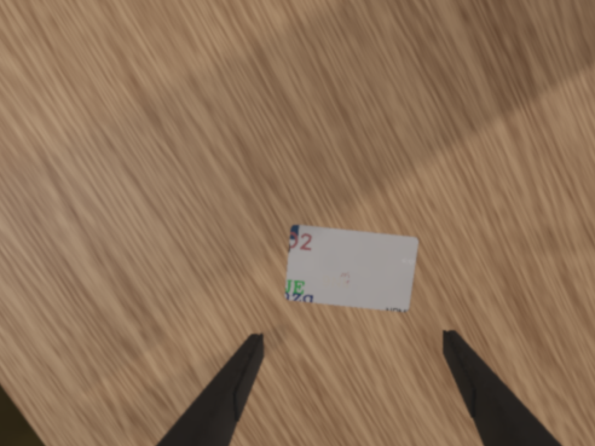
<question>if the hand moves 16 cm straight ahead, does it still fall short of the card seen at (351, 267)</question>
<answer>no</answer>
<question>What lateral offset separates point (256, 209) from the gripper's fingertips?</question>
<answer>left 6.3 cm</answer>
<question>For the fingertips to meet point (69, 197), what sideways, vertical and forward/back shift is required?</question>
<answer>left 18.8 cm, then up 4.3 cm, then forward 9.6 cm</answer>
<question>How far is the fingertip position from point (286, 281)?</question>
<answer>10.7 cm</answer>
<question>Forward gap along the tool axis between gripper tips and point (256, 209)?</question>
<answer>9.5 cm</answer>
